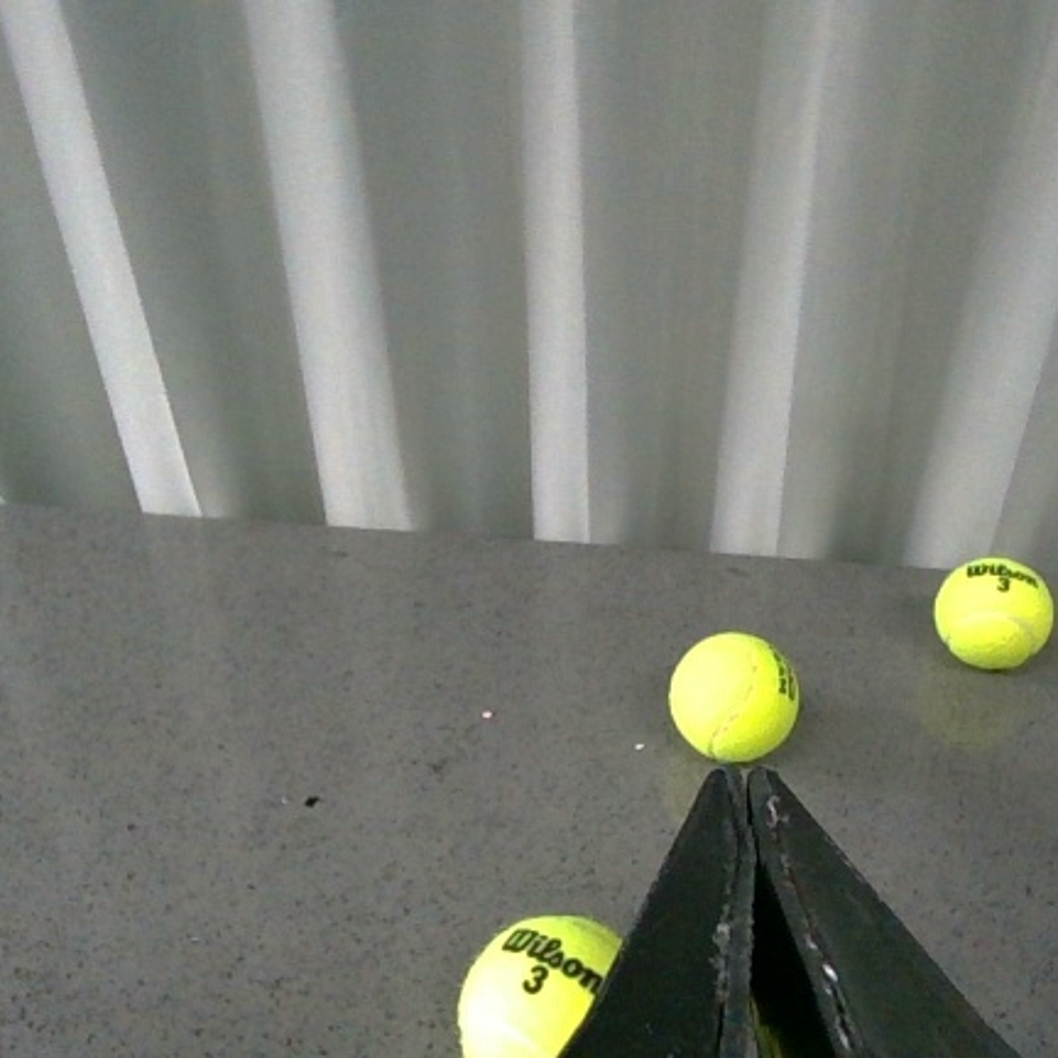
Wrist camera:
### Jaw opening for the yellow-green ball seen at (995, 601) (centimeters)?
Roughly 6.7 centimeters

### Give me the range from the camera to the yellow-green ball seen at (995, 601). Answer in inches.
Roughly 22.5 inches

